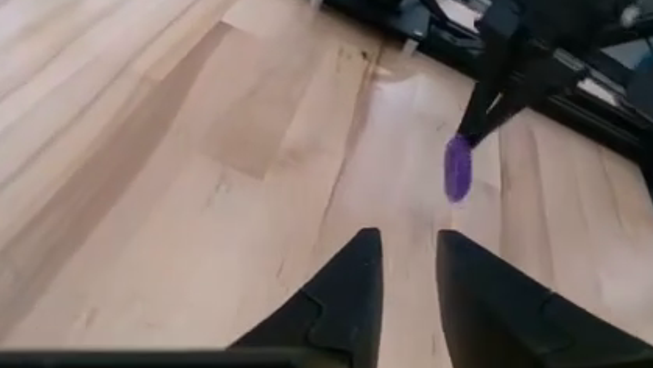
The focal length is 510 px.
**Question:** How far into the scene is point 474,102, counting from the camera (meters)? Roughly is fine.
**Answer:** Approx. 0.32 meters.

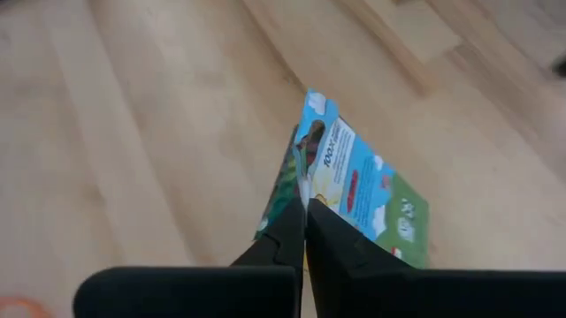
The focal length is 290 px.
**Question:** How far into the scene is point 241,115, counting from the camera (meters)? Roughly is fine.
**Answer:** Approx. 0.23 meters.

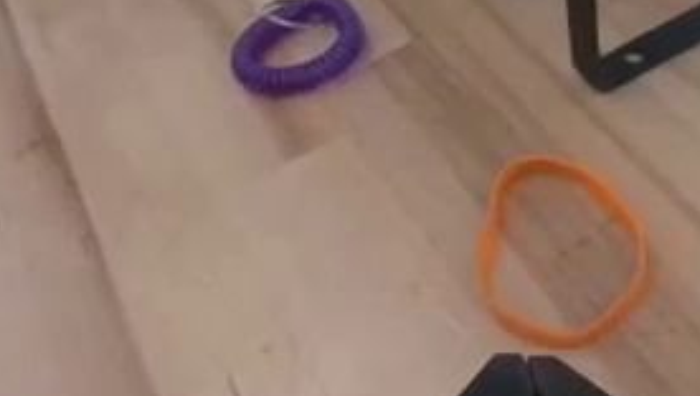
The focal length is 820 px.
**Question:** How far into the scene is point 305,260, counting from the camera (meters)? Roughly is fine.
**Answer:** Approx. 0.26 meters.

